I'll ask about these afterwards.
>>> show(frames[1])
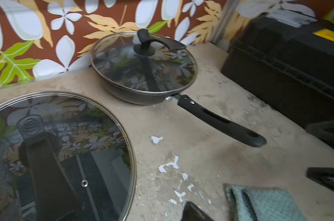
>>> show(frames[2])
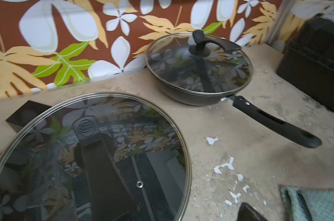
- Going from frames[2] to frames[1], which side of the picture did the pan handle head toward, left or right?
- left
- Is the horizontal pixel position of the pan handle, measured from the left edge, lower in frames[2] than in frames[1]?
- no
